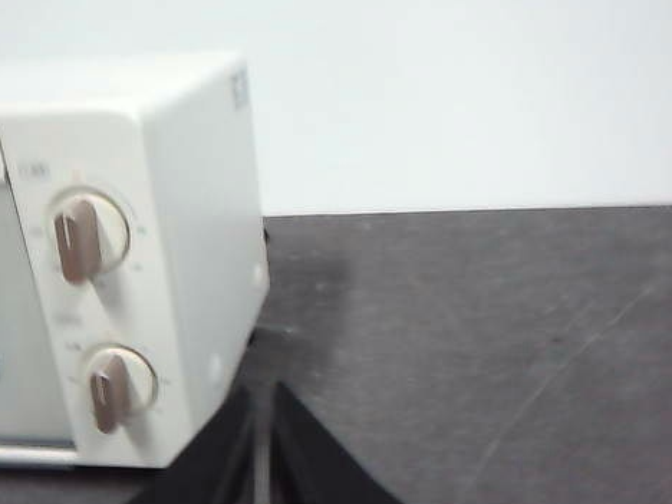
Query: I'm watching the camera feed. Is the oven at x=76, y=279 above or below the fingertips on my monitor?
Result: above
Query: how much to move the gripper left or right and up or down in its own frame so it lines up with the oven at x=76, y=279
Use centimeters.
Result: 7.6 cm to the left / 3.7 cm down
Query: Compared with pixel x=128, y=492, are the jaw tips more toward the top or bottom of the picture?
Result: top
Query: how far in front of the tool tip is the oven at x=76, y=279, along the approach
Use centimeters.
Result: 14.1 cm
